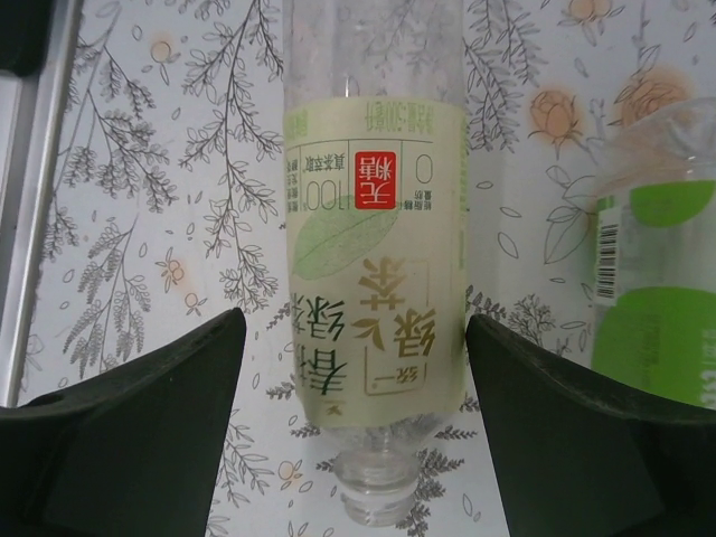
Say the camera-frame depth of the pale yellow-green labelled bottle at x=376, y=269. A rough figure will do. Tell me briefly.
Roughly 13 cm from the viewpoint.

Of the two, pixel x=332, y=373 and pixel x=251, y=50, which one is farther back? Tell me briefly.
Pixel x=251, y=50 is farther.

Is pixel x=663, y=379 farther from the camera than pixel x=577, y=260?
no

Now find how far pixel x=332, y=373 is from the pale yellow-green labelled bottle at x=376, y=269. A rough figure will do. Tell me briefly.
It comes to 3 cm.

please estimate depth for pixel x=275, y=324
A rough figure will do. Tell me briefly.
Roughly 19 cm.

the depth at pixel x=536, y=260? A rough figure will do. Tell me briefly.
18 cm, roughly.

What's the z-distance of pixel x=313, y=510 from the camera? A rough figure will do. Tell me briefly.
The depth is 19 cm.

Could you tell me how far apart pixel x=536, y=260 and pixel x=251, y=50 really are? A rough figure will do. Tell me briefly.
I'd say 15 cm.

